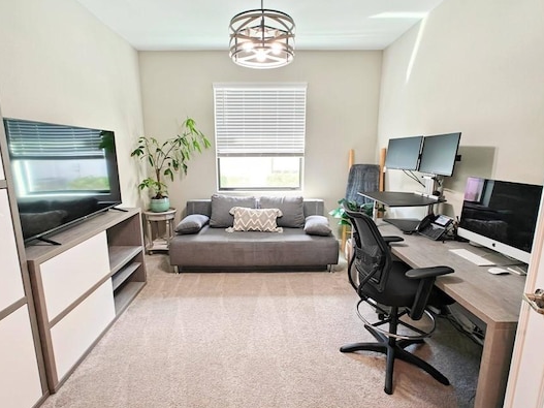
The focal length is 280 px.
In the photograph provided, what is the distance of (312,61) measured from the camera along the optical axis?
369cm

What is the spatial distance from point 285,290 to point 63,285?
1.90m

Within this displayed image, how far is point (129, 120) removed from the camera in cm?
334

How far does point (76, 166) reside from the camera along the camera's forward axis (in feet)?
6.64

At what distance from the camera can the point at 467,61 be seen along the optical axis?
2198 mm

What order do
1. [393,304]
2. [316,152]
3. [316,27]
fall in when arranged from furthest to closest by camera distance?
1. [316,152]
2. [316,27]
3. [393,304]

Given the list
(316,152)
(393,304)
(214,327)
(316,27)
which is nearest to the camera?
(393,304)

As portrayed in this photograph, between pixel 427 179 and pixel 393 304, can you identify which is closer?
pixel 393 304

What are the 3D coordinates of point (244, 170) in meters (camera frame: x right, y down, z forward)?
(-0.42, -0.49, 4.02)

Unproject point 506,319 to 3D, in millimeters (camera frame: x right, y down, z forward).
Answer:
(960, 474, 1188)

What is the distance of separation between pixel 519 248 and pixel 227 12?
9.50ft

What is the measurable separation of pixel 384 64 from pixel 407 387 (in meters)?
3.57

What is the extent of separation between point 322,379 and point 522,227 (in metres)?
1.45

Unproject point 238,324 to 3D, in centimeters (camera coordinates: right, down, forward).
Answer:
(-28, 100, 231)

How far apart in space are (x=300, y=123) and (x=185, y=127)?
161cm

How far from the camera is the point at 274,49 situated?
1.74 meters

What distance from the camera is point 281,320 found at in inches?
93.7

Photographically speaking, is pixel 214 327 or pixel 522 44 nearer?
pixel 522 44

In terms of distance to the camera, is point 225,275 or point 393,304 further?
point 225,275

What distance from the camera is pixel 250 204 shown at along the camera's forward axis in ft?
12.3

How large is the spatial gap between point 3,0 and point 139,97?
1955 millimetres

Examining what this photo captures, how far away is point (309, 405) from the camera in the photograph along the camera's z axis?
161 cm

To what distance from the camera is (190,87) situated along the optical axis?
12.1ft
